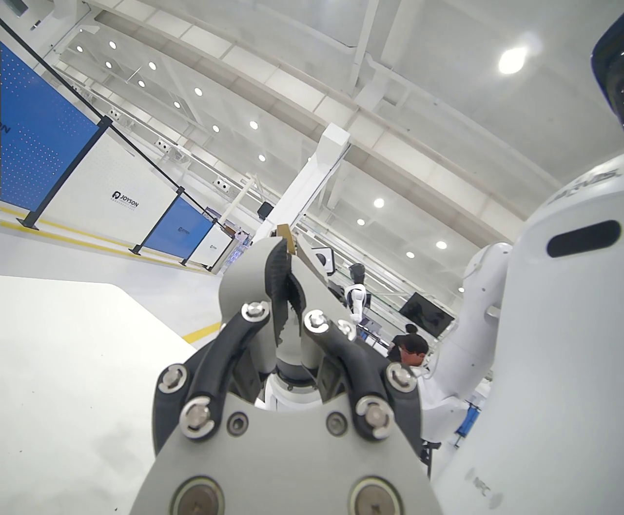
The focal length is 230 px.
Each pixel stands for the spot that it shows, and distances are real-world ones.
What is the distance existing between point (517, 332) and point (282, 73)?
15.855 ft

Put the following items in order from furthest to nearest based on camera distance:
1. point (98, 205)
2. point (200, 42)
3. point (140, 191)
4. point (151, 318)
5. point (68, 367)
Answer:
point (200, 42) > point (140, 191) > point (98, 205) > point (151, 318) > point (68, 367)

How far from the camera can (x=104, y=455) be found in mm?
252

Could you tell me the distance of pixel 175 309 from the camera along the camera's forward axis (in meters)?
2.420

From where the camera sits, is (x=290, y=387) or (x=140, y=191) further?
(x=140, y=191)

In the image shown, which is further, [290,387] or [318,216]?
[318,216]

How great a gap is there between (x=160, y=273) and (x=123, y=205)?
0.970 meters

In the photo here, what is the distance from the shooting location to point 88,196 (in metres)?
2.187

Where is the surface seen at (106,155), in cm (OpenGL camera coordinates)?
(-178.3, 98.9, -208.9)

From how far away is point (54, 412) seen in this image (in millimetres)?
253

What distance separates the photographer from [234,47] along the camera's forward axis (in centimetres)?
387.6

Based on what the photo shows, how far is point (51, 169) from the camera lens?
1741 mm

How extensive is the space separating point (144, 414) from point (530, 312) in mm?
523

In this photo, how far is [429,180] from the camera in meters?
3.529

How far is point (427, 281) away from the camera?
600.4 centimetres

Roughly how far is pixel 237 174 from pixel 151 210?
339.6cm

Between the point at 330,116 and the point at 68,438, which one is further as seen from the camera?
the point at 330,116

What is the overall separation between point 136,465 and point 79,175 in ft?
8.724

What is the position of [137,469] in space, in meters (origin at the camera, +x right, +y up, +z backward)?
(-0.196, -0.260, -0.264)

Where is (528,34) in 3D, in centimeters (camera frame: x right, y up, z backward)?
(214.8, 207.8, -180.7)

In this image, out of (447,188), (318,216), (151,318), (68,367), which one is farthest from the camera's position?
(318,216)

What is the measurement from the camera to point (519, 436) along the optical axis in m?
0.165

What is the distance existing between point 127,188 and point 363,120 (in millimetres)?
3442
